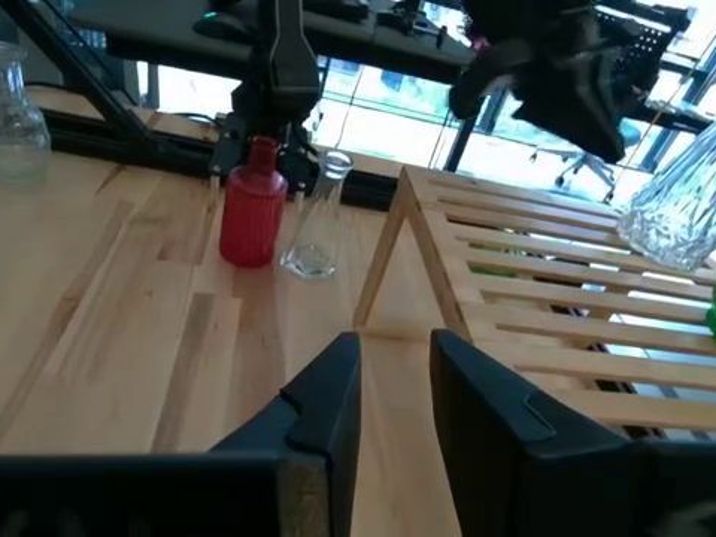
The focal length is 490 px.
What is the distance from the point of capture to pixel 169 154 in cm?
60.0

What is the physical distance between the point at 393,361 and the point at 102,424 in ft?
0.79

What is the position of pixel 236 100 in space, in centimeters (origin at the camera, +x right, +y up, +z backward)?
(-14.6, 20.1, -57.6)

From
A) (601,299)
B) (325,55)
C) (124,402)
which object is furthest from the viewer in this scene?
(325,55)

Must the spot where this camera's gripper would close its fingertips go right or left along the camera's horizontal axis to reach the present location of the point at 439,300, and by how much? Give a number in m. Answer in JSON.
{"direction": "right", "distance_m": 0.037}

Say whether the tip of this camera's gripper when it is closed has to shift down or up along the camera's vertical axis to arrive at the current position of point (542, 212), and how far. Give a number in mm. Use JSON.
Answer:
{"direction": "up", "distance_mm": 61}

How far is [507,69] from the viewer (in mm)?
297

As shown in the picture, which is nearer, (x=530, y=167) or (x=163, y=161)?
(x=163, y=161)

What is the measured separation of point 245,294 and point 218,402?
128mm

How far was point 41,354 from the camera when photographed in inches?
13.91

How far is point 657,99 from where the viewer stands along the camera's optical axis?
2.40 metres

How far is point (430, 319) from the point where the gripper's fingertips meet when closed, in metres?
0.41

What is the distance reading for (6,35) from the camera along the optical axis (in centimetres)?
53.5

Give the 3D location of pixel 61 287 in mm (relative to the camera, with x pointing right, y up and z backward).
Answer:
(-256, -16, -410)

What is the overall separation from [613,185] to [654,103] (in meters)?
1.09

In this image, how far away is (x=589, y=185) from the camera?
3411 mm

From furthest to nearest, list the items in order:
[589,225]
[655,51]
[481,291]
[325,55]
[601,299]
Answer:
1. [655,51]
2. [325,55]
3. [589,225]
4. [601,299]
5. [481,291]

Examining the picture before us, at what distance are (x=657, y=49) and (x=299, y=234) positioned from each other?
2.41m

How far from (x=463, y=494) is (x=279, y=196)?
41.5cm

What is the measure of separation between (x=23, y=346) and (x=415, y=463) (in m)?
0.31

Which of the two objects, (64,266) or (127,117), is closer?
(64,266)

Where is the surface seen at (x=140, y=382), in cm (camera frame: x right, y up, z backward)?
(-16.2, -8.5, -35.7)

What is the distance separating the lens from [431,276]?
0.29 m

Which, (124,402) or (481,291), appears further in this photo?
(124,402)

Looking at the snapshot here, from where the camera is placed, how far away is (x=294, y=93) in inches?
21.44

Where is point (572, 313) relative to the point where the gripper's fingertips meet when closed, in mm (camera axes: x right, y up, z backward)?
(116, -8, -174)

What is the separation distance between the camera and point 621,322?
0.909 ft
